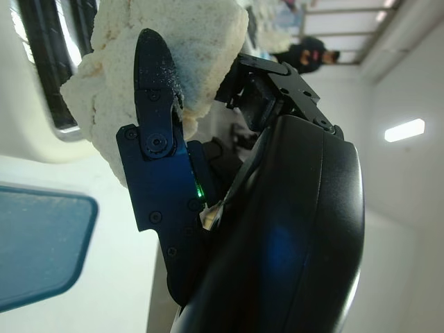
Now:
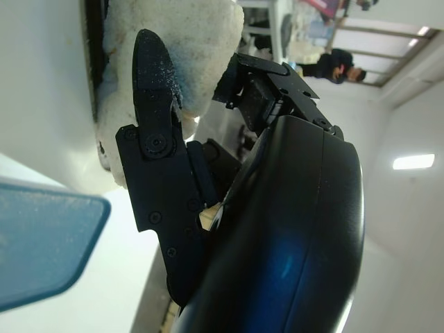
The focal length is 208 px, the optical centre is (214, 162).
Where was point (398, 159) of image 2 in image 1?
[389, 130]
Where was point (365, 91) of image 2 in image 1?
[343, 71]
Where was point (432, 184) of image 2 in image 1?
[424, 148]
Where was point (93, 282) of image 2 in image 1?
[95, 281]
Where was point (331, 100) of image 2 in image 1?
[313, 84]
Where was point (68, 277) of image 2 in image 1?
[68, 276]
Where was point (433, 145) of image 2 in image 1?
[418, 110]
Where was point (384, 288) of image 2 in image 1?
[398, 258]
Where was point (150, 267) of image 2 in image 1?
[153, 265]
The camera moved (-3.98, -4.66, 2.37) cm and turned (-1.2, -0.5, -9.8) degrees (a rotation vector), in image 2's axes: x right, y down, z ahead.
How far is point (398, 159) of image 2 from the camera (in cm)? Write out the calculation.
In image 1: (389, 130)
Lens distortion: small
Corrected for the turn = (389, 130) rotated by (1.2, 0.5, 9.8) degrees = (396, 156)
Disparity in y = 156 - 159 = -3 px, too small to triangulate
Estimated depth ≈ 314.7 cm
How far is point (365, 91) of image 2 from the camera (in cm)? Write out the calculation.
In image 1: (343, 71)
Lens distortion: small
Corrected for the turn = (343, 71) rotated by (1.2, 0.5, 9.8) degrees = (361, 89)
Disparity in x = 361 - 365 = -4 px, too small to triangulate
Estimated depth ≈ 364.4 cm
